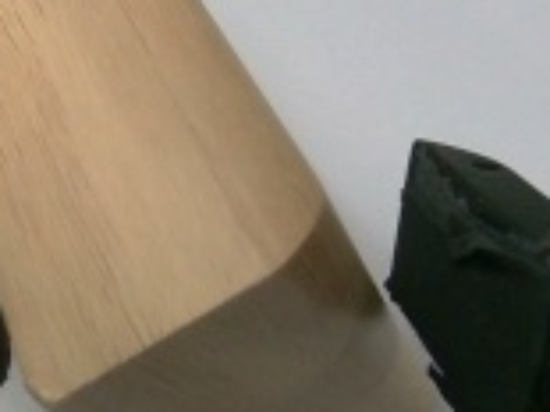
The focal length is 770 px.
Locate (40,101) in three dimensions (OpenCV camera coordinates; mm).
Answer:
(-23, -10, 74)

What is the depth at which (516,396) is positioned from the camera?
0.080 m

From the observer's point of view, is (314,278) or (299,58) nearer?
(314,278)

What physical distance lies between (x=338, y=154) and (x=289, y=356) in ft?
0.463

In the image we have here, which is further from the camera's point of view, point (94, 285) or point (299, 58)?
point (299, 58)

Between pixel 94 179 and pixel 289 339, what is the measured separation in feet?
0.080

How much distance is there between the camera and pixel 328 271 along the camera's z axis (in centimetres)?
7.2

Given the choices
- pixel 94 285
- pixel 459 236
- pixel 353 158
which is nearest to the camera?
pixel 94 285

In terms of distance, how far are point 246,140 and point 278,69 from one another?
167 millimetres

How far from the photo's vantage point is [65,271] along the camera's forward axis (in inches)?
2.62

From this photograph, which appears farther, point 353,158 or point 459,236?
point 353,158

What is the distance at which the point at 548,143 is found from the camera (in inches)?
8.92

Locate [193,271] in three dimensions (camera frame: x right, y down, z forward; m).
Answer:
(-0.007, 0.005, 0.064)

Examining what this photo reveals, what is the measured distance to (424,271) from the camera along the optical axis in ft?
0.312

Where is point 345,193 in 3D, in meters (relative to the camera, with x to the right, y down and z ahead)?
(0.018, -0.004, 0.211)

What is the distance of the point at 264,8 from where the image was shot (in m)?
0.246

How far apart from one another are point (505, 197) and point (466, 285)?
0.010 m

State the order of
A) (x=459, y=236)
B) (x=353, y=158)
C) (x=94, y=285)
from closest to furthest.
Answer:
(x=94, y=285) < (x=459, y=236) < (x=353, y=158)

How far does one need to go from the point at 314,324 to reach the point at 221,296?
0.017m

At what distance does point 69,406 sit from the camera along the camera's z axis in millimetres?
65

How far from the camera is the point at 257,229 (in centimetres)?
6.4

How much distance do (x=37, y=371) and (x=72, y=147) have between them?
2.1 centimetres

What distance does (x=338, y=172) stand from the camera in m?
0.215
